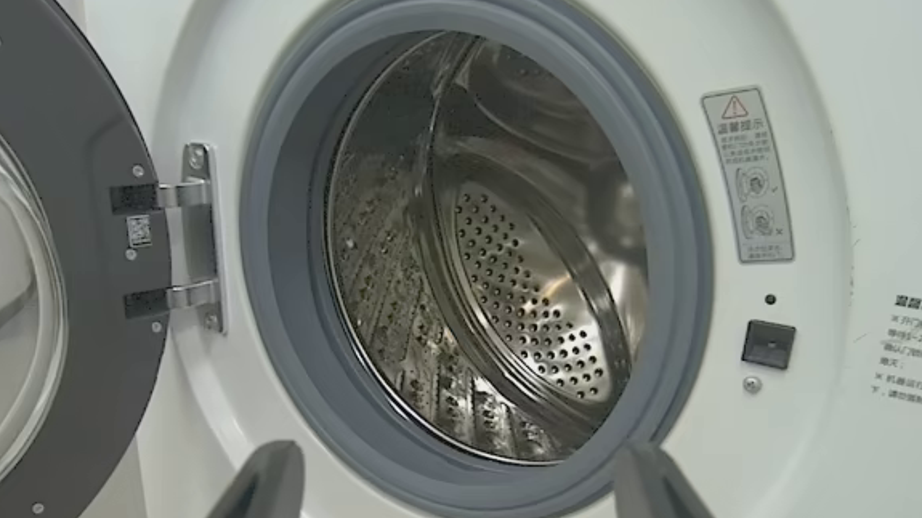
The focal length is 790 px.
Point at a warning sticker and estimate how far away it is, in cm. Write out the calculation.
Location: (744, 140)
Opposite edges: (730, 90), (771, 262)
Size in the image = √((771 − 730)² + (262 − 90)²) = 177 px
Real size ≈ 8.2 cm
Depth = focal length × real size ÷ size in the image = 790 × 8.2 ÷ 177 = 36.6 cm
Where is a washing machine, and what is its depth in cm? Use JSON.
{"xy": [531, 164], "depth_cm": 79.2}
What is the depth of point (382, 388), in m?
0.62
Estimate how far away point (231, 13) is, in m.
0.51
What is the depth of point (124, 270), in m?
0.53
